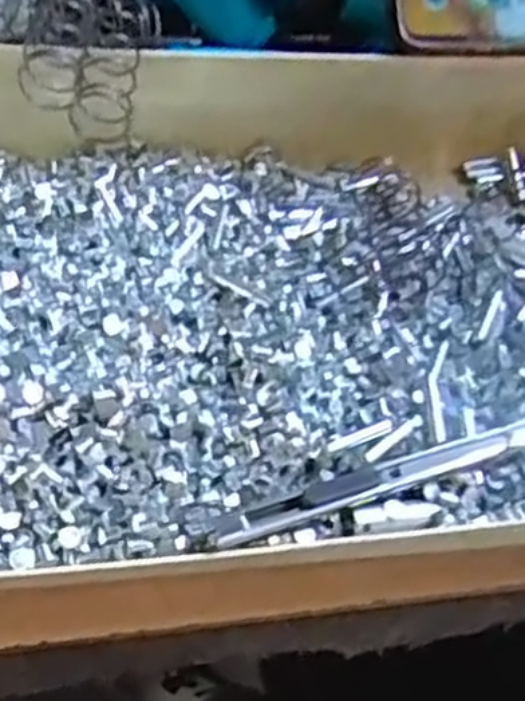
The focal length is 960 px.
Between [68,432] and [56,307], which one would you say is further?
[56,307]

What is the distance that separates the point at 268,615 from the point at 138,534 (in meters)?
0.065

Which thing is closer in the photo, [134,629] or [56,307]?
[134,629]

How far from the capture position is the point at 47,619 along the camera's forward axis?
0.329 m

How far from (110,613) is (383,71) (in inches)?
10.22

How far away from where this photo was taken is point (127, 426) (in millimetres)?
326

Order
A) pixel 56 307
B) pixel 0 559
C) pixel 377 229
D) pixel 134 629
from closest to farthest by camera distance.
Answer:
1. pixel 0 559
2. pixel 134 629
3. pixel 56 307
4. pixel 377 229

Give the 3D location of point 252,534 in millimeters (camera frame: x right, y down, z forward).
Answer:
(-3, 61, 310)

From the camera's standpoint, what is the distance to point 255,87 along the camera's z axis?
42.6cm

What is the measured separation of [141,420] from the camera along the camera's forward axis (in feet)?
1.076

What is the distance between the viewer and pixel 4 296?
36.9 cm

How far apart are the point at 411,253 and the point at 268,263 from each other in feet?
0.216

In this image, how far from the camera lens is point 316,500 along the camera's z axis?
0.321m

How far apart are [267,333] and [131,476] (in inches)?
3.26

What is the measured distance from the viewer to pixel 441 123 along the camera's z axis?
46.3 cm

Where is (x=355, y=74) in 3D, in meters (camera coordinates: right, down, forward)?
(0.040, -0.119, 0.431)

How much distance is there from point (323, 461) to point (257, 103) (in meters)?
0.180

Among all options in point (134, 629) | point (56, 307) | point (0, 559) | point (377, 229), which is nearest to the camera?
point (0, 559)

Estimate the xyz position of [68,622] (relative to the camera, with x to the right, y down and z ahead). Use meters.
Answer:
(-0.069, 0.097, 0.330)

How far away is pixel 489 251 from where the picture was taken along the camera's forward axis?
1.400 feet

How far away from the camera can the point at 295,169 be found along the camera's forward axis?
446 mm

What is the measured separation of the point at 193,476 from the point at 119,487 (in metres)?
0.025
